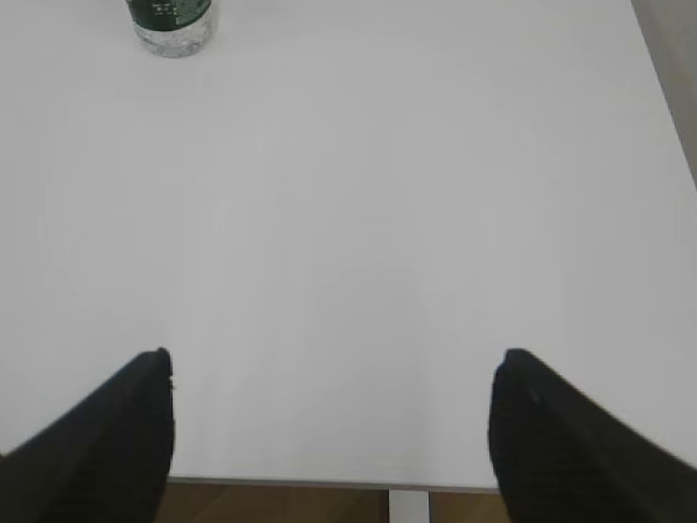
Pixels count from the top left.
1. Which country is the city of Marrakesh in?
Morocco
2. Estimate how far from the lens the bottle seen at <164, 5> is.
Roughly 398 mm.
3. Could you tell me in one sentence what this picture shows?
A mostly bare, pale tabletop seen from above, with the bottom of a clear container with a green label at the top left and two dark gripper fingers at the lower edge.
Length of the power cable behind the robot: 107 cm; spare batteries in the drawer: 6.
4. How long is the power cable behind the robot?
The power cable behind the robot is 107 cm long.
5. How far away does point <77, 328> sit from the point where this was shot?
Roughly 343 mm.
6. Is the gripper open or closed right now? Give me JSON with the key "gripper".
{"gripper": "open"}
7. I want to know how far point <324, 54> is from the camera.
Roughly 461 mm.
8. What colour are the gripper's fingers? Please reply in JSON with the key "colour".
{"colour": "black"}
